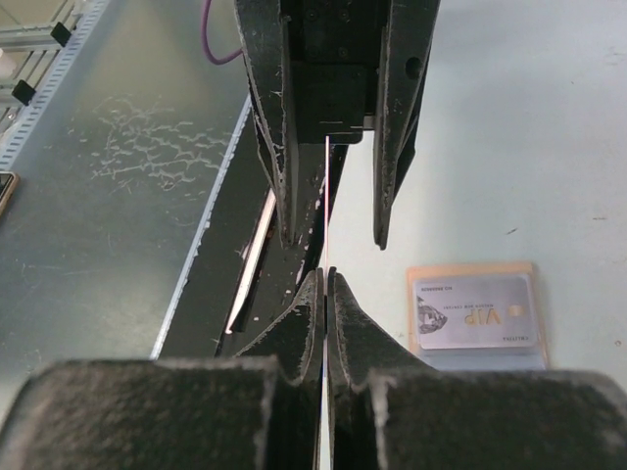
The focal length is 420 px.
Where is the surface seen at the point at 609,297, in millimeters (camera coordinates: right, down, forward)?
(232, 49, 319)

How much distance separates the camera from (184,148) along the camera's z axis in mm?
516

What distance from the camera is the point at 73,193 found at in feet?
1.76

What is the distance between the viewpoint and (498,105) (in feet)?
1.39

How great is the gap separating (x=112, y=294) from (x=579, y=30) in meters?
0.57

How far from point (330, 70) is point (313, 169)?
9.58 inches

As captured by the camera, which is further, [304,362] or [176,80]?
[176,80]

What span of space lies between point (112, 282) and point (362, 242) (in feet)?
0.89

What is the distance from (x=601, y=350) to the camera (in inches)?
12.04

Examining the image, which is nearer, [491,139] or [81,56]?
[491,139]

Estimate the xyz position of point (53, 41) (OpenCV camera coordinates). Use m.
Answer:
(-0.423, -0.315, 0.698)

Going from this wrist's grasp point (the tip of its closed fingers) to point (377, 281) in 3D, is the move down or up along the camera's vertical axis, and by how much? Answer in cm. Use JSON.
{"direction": "down", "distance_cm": 2.5}

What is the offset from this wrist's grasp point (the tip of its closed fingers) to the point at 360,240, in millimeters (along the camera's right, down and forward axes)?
(40, -12, 253)

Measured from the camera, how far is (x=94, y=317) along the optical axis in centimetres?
44.5

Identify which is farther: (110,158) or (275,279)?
(110,158)

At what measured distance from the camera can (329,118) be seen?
0.23 m

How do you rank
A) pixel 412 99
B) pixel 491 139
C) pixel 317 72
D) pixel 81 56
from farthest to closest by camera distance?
pixel 81 56, pixel 491 139, pixel 317 72, pixel 412 99

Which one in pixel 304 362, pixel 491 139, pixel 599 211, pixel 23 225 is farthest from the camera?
pixel 23 225

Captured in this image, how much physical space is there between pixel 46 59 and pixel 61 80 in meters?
0.08

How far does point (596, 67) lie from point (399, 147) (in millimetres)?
359

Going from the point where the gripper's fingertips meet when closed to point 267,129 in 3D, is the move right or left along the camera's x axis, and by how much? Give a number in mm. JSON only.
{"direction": "left", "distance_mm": 25}

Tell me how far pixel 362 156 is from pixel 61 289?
0.36 metres

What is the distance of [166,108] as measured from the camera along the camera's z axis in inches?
22.04

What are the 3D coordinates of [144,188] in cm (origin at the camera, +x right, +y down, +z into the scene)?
(-19.9, -5.5, 50.6)

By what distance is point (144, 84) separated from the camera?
0.59m

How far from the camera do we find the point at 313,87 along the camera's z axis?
216 mm

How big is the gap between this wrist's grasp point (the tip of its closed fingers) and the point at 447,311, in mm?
221
